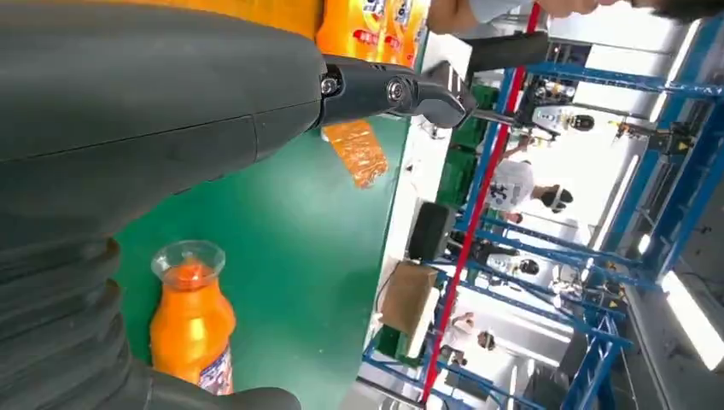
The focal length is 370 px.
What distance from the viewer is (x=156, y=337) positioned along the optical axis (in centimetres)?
32.4

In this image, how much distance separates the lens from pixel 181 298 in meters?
0.32
